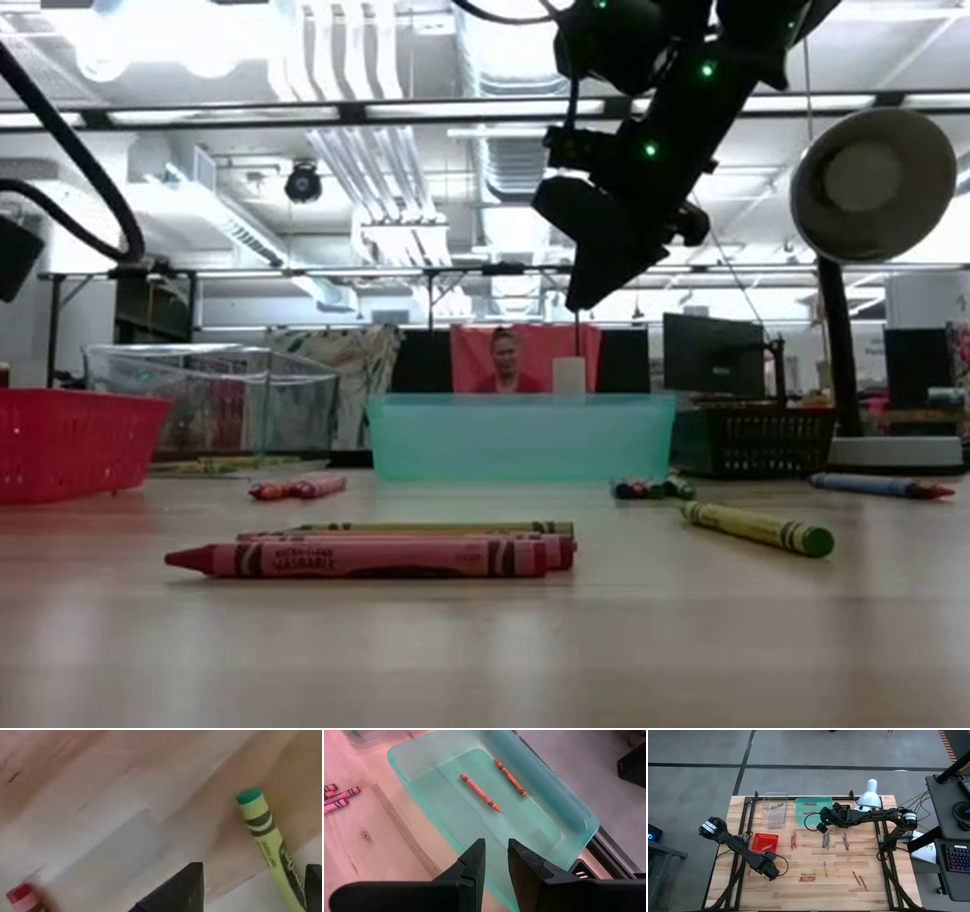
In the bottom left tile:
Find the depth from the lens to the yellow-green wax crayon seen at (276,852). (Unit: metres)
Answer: 0.110
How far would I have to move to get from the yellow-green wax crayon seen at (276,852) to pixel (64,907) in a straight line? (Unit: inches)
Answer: 3.6
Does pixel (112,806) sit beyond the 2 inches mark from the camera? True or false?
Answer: true
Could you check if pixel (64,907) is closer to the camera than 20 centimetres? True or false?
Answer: true
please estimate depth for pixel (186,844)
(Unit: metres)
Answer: 0.122
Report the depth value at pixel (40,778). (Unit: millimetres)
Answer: 131
